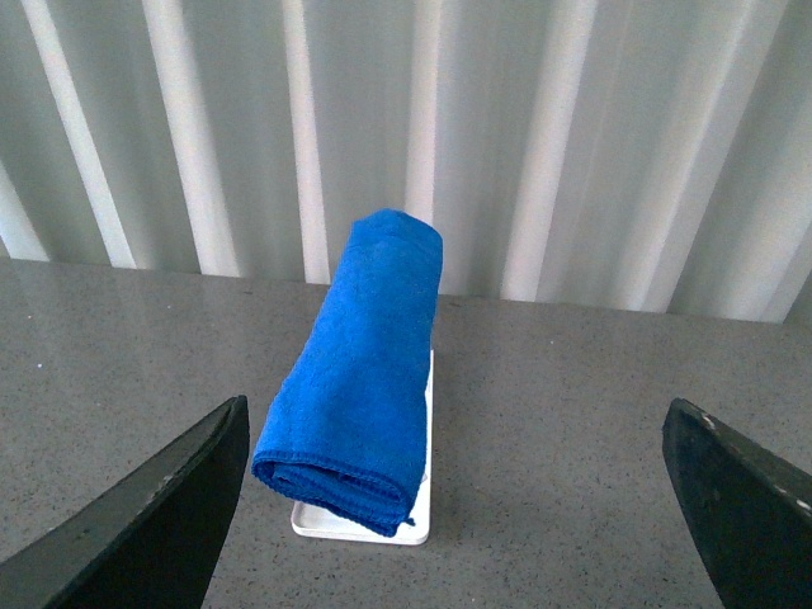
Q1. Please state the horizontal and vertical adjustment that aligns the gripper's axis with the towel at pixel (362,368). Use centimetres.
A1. It's 3.6 centimetres left and 11.9 centimetres down.

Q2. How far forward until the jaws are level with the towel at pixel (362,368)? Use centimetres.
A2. 17.9 centimetres more.

